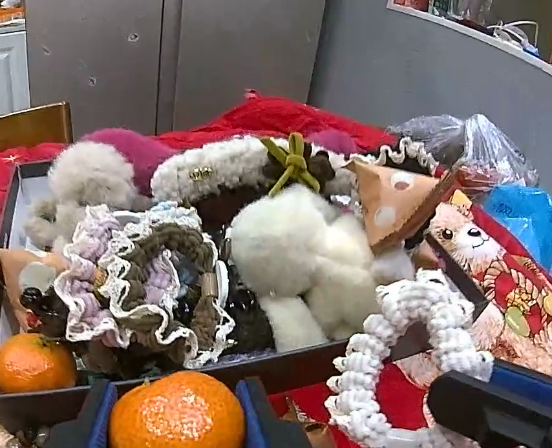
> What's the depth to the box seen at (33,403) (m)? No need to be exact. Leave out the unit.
0.13
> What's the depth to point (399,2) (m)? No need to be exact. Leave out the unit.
0.97
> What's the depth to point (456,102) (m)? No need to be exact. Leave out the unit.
0.88
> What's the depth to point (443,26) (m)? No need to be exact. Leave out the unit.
0.86
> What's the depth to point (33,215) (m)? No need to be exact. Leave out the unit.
0.24
